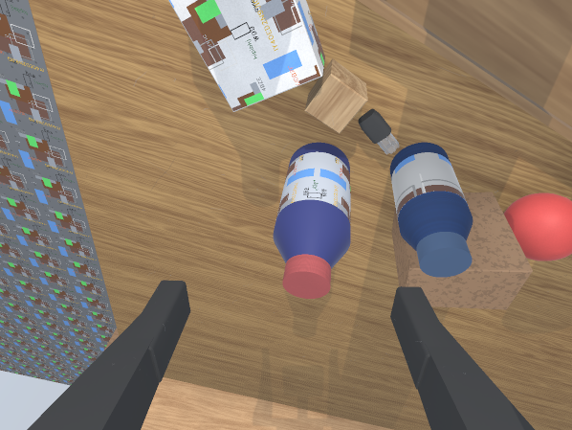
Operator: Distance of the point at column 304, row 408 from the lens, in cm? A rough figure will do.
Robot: Depth: 81 cm.
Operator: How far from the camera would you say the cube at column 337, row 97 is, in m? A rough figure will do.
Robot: Estimated at 0.20 m.
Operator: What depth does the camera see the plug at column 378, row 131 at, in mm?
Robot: Looks like 235 mm.
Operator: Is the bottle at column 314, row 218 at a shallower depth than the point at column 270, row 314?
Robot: Yep
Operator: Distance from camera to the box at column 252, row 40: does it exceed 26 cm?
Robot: Nope
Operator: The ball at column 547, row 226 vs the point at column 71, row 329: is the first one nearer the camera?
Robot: Yep
